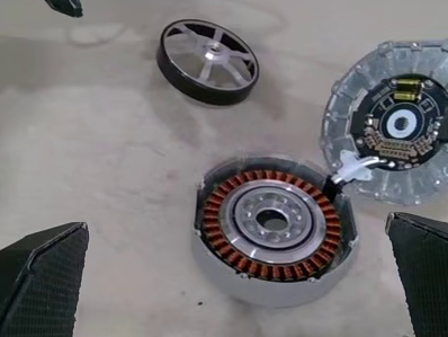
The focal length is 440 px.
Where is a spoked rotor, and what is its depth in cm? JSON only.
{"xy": [207, 60], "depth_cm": 34.3}
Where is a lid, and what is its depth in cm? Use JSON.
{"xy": [410, 120], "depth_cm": 24.1}
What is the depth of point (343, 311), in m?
0.23
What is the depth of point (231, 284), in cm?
23.0
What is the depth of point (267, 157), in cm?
27.3
